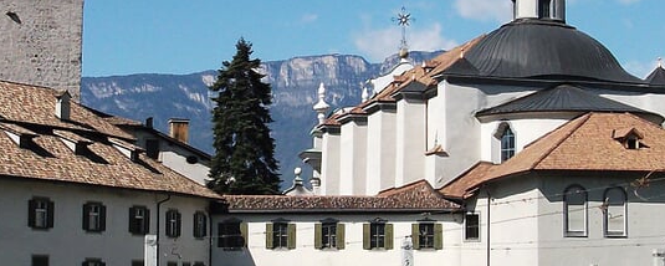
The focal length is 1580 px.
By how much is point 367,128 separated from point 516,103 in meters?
14.0

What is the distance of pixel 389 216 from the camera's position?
62.0m

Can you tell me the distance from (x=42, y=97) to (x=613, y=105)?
77.9 feet

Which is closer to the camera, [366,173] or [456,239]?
[456,239]

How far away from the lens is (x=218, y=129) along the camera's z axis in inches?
3128

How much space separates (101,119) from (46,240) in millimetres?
16793

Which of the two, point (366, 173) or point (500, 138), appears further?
point (366, 173)

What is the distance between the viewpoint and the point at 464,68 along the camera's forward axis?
2698 inches

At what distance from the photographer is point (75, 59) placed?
73.9 meters

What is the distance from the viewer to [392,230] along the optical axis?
61.9m

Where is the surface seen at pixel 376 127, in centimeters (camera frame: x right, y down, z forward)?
(207, -27, 7524)

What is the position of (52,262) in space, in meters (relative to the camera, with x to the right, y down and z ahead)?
(-9.65, 4.48, 54.53)

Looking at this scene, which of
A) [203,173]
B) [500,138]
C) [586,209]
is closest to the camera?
[586,209]

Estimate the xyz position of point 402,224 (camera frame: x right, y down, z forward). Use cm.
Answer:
(272, 357, 6194)

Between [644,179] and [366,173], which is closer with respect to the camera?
[644,179]

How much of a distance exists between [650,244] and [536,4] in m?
21.5

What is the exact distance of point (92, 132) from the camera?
6294cm

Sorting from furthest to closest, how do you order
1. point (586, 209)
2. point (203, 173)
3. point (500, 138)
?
point (203, 173)
point (500, 138)
point (586, 209)

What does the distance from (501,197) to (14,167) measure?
60.6 ft

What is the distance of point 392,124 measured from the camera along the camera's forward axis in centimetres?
7393

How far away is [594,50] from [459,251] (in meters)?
15.5

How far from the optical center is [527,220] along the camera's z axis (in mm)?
56850

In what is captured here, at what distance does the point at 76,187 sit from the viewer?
55.5m
